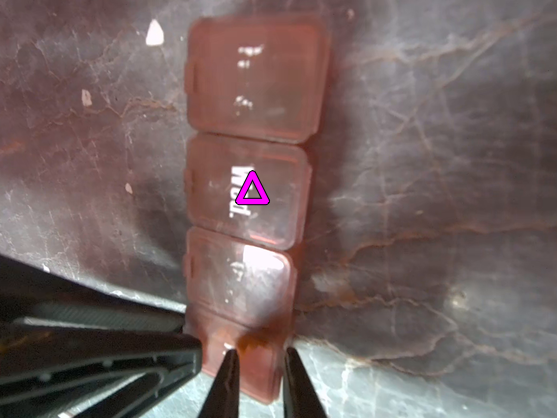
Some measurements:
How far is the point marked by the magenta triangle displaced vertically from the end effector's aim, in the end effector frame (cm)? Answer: Up by 5.8 centimeters
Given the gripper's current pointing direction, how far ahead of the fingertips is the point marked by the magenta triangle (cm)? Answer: ~1.1 centimeters
